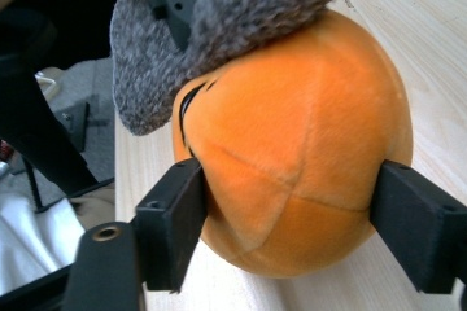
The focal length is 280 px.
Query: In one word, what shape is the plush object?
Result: Round
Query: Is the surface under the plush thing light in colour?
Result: Yes, it's a pale wood tone.
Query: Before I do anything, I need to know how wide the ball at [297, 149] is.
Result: 0.071 m
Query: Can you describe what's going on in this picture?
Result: A black gripper has its two jaws around a soft orange plush object with a fuzzy grey part on top. Beneath it is a light wood-grain surface, and the left side shows a dark leg-like support and some pale fabric-like material.
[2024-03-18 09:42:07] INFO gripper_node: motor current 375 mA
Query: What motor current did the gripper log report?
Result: The log reported a motor current of 375 mA.
